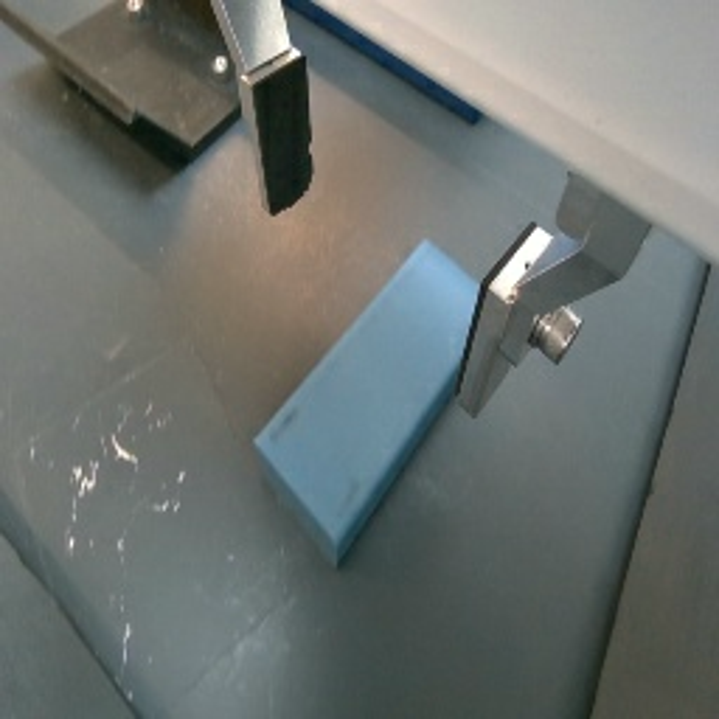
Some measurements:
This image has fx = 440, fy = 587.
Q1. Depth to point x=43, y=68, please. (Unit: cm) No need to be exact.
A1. approximately 26 centimetres

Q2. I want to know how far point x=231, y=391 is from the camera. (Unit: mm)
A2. approximately 185 millimetres

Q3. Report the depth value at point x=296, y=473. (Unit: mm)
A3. approximately 146 millimetres

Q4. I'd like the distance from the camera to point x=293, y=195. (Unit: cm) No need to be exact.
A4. approximately 18 centimetres

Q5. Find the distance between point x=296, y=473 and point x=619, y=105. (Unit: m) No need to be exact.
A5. approximately 0.12 metres

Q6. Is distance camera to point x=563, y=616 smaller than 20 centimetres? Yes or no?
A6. yes

